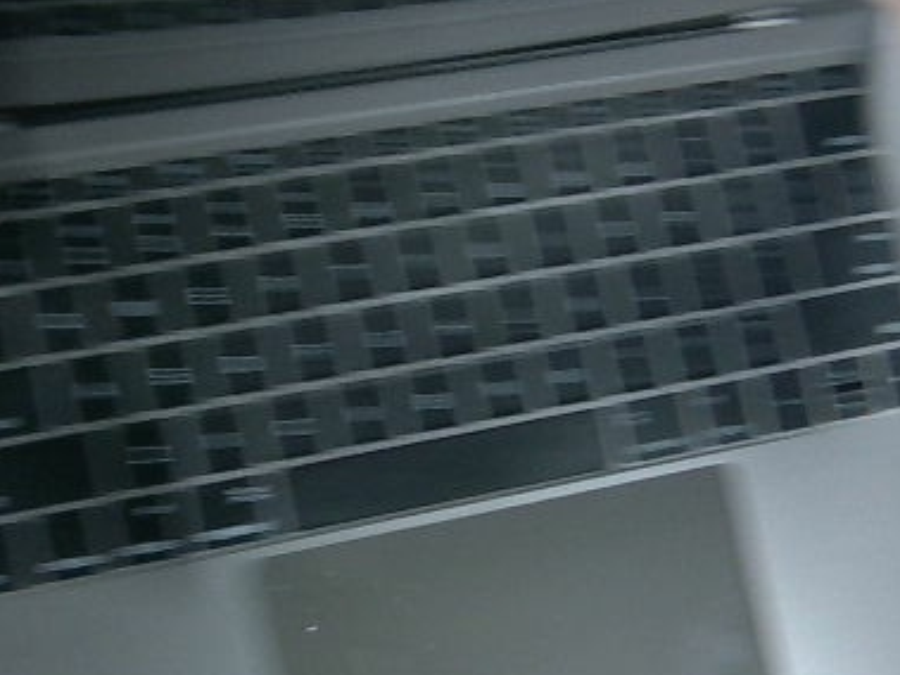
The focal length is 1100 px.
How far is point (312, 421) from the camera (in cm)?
29.8
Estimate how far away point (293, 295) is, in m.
0.30
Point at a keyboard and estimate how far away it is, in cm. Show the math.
Pixel: (179, 357)
Edge pixels: (373, 131), (443, 502)
Apparent size = sqrt((443 - 373)**2 + (502 - 131)**2) = 378 px
Physical size ~ 10.4 cm
Depth = focal length * physical size / apparent size = 1100 * 10.4 / 378 = 30.3 cm
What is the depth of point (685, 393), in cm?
31.4
